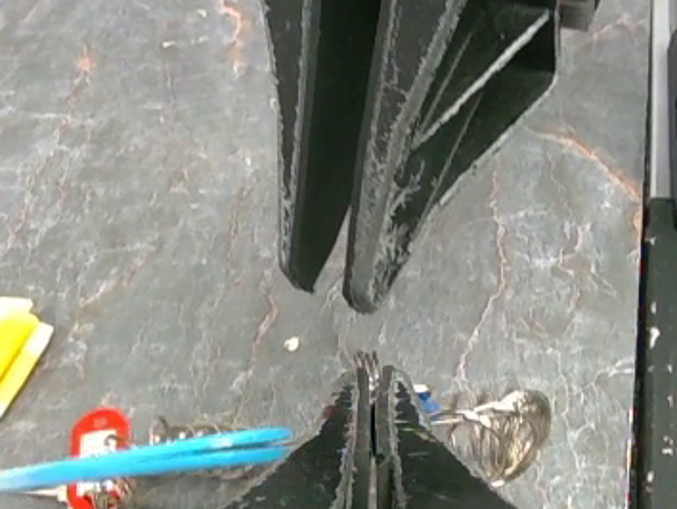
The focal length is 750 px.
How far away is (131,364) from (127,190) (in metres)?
0.122

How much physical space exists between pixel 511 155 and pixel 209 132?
178 mm

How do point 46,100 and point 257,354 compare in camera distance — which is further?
point 46,100

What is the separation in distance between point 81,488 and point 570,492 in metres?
0.187

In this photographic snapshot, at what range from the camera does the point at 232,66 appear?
1.666 feet

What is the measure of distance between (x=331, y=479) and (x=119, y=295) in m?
0.292

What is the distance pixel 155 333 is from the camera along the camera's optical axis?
13.61 inches

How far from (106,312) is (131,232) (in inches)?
2.14

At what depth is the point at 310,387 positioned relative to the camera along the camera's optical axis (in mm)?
319

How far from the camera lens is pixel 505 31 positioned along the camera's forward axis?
171 millimetres

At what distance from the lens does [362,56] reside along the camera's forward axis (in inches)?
6.66

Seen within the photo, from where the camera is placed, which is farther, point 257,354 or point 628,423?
point 257,354

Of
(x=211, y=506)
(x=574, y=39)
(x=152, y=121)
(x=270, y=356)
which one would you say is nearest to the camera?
(x=211, y=506)

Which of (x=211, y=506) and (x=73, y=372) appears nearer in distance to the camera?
(x=211, y=506)

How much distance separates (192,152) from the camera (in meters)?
0.443

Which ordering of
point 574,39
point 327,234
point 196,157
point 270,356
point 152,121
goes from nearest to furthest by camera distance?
point 327,234
point 270,356
point 196,157
point 152,121
point 574,39

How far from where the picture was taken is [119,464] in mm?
289

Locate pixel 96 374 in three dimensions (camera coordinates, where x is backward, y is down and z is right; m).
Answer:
(-0.331, 0.052, -0.105)

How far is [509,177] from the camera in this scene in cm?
41.2

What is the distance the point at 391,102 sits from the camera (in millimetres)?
152

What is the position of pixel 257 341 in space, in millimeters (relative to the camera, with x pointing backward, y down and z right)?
(-339, 39, -36)

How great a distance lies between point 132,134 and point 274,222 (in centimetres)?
11.8

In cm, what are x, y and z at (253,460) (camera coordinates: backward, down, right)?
(-29.2, 8.1, -3.3)
